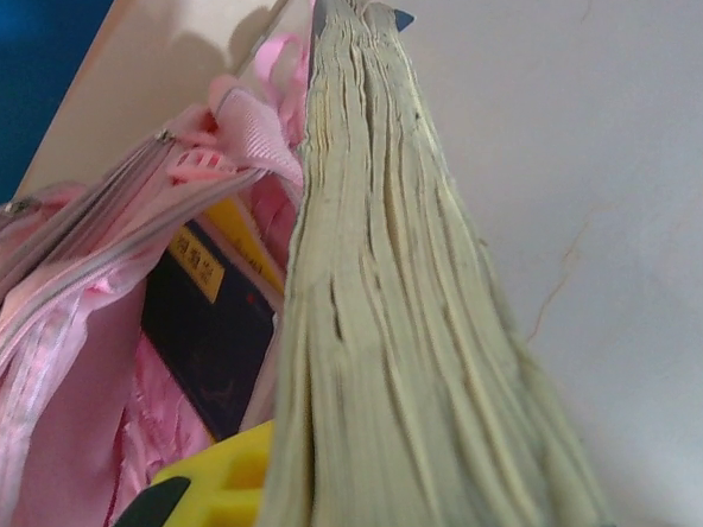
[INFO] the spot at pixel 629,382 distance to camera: 24 centimetres
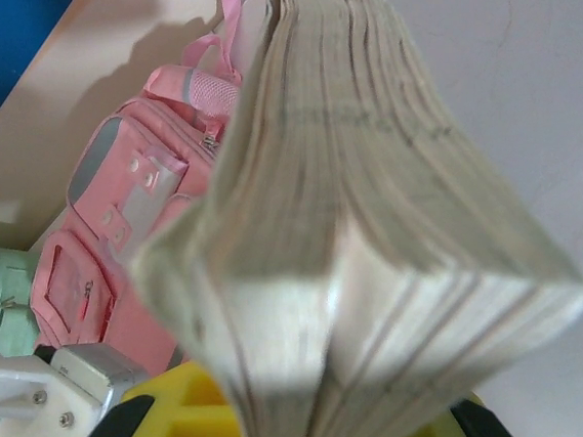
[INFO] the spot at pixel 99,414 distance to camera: 17 centimetres
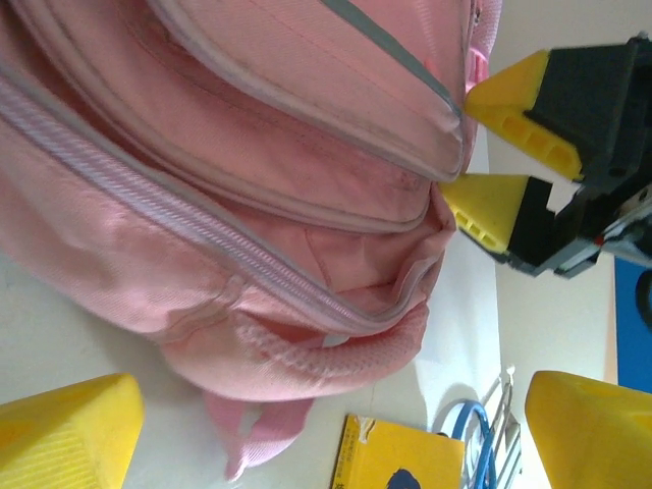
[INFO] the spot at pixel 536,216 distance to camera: 26 centimetres
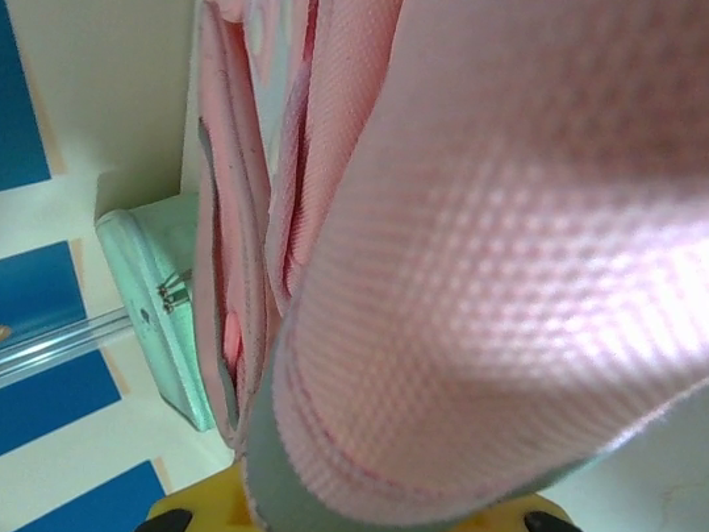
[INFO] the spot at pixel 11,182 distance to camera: 52 centimetres
